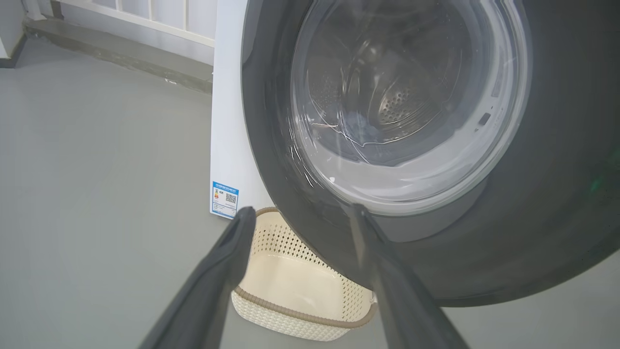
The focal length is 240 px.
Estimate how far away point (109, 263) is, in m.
0.469
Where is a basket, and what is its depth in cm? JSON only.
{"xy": [293, 296], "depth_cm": 53.5}
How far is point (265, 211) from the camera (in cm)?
52.9
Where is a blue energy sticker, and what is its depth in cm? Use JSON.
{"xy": [224, 193], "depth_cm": 57.1}
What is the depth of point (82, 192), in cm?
57.7
